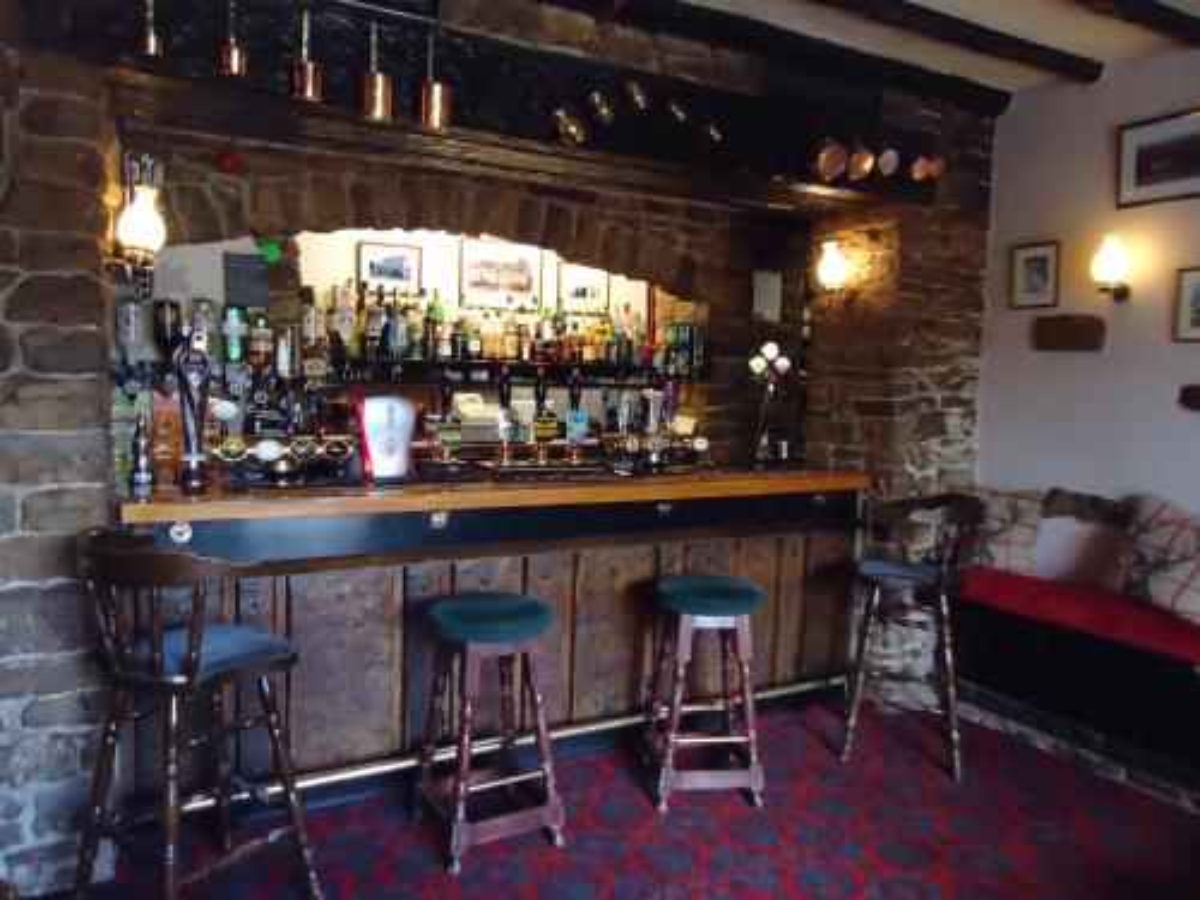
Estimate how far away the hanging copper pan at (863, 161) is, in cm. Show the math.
Endpoints: (860, 145), (860, 181)
Real span ≈ 16.1 cm
Span in pixels = 181 - 145 = 36 px
Focal length ≈ 880 px
Depth = focal length · real span / span in pixels = 880 · 16.1 / 36 = 393.6 cm
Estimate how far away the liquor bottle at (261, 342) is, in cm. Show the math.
Endpoints: (261, 311), (260, 367)
Real span ≈ 28.4 cm
Span in pixels = √((261 - 260)² + (367 - 311)²) = 56 px
Depth = focal length · real span / span in pixels = 880 · 28.4 / 56 = 446.3 cm
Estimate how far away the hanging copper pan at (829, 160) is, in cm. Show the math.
Endpoints: (831, 139), (831, 182)
Real span ≈ 18.5 cm
Span in pixels = 182 - 139 = 43 px
Depth = focal length · real span / span in pixels = 880 · 18.5 / 43 = 378.6 cm
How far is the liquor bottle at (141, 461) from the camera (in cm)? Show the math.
Endpoints: (141, 415), (141, 497)
Real span ≈ 26.1 cm
Span in pixels = 497 - 415 = 82 px
Depth = focal length · real span / span in pixels = 880 · 26.1 / 82 = 280.1 cm
